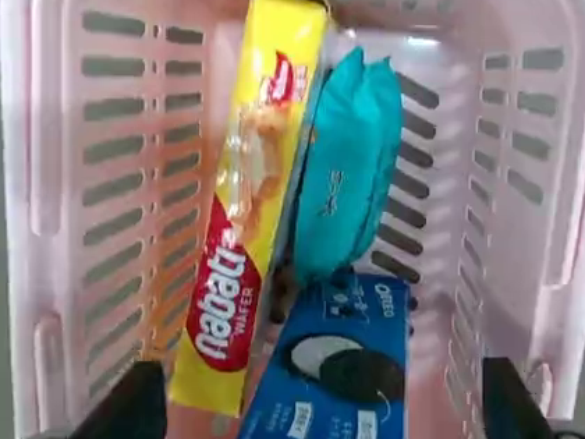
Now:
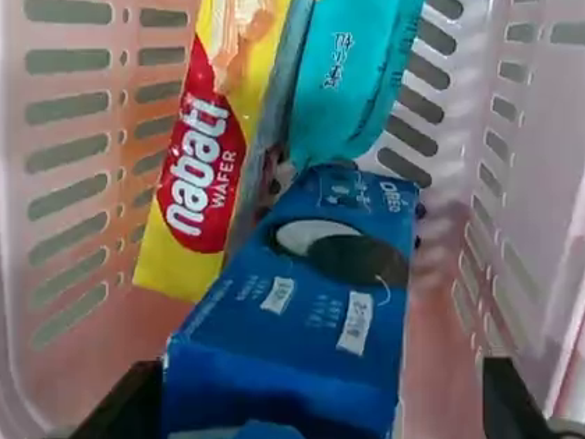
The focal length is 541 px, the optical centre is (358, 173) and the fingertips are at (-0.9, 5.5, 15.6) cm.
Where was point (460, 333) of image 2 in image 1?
[454, 416]
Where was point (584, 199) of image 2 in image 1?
[538, 330]
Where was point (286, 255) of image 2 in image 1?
[302, 378]
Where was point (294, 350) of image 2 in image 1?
out of view
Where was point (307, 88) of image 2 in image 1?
[307, 215]
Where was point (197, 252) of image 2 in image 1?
[223, 372]
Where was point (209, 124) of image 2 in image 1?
[230, 268]
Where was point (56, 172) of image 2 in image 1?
[105, 319]
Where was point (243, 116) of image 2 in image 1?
[257, 259]
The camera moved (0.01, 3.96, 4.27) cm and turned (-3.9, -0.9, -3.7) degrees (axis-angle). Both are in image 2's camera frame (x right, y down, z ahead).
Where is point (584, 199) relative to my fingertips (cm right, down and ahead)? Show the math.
Match in image 1: (538, 330)
Lens distortion: small
Corrected for the turn = (538, 330) rotated by (3.9, 0.9, 3.7) degrees = (535, 303)
Shift in y = 303 - 199 = 104 px
Pixels from centre = 303 - 173 = 130 px
Depth = (focal length * move down - pixels from centre * move ahead) / shift = (541 * 3.96 - 130 * 4.27) / 104 = (2142.36 - 555.1) / 104 = 1587.26 / 104 = 15.3 cm
Right of the camera = (x - centre x) * depth / focal length = (584 - 358) * 15.3 / 541 = 6.4 cm
Down from the camera = (y - centre y) * depth / focal length = (199 - 173) * 15.3 / 541 = 0.7 cm
From the fingertips = (right, down, depth) - fingertips = (6.4, 0.7, 15.3) - (-0.9, 5.5, 15.6) = (7.3, -4.8, -0.3) cm
Between the fingers? no
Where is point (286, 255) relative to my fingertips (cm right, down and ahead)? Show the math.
Match in image 1: (302, 378)
Lens distortion: small
Corrected for the turn = (302, 378) rotated by (3.9, 0.9, 3.7) degrees = (300, 333)
Shift in y = 333 - 255 = 78 px
Pixels from centre = 333 - 173 = 160 px
Depth = (focal length * move down - pixels from centre * move ahead) / shift = (541 * 3.96 - 160 * 4.27) / 78 = (2142.36 - 683.2) / 78 = 1459.16 / 78 = 18.7 cm
Right of the camera = (x - centre x) * depth / focal length = (286 - 358) * 18.7 / 541 = -2.5 cm
Down from the camera = (y - centre y) * depth / focal length = (255 - 173) * 18.7 / 541 = 2.8 cm
From the fingertips = (right, down, depth) - fingertips = (-2.5, 2.8, 18.7) - (-0.9, 5.5, 15.6) = (-1.6, -2.7, 3.1) cm
Between the fingers? no
